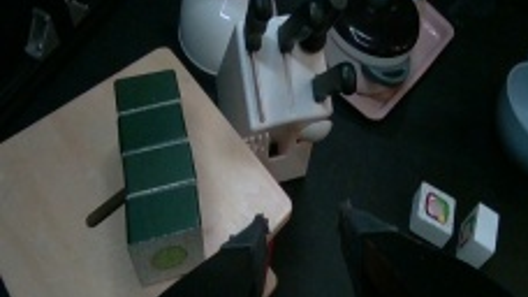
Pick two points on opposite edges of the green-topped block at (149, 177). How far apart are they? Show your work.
Real size: about 4.5 cm
Opposite edges: (124, 179), (195, 174)
Size in pixels = sqrt((195 - 124)^2 + (179 - 174)^2) = 71 px
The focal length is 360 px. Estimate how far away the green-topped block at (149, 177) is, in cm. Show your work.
Depth = focal length * real size / size in pixels = 360 * 4.5 / 71 = 22.8 cm
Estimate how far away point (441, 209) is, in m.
0.395
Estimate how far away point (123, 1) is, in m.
0.502
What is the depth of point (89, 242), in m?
0.249
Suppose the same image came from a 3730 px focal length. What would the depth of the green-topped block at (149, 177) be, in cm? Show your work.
Depth = focal length * real size / size in pixels = 3730 * 4.5 / 71 = 236.4 cm
